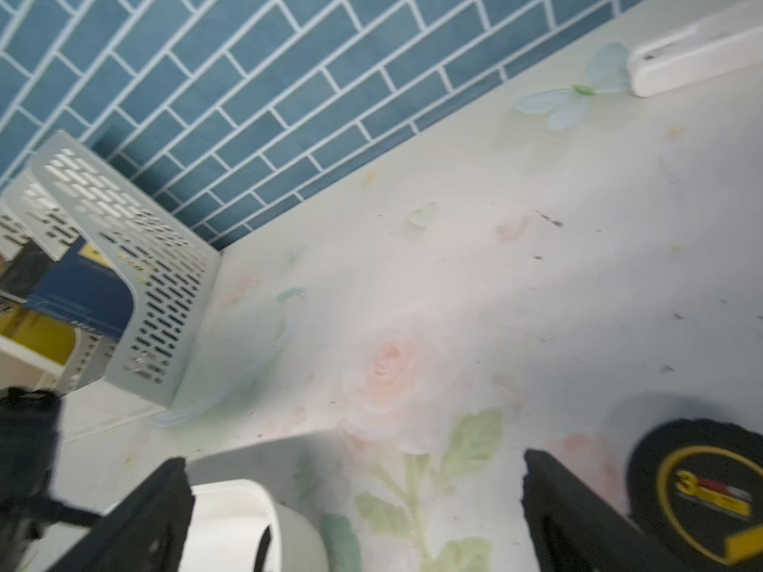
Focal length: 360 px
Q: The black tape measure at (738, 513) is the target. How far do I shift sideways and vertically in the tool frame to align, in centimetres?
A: 14.8 to the right / 5.2 down
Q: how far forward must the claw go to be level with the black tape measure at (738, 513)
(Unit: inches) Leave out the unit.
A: 0.8
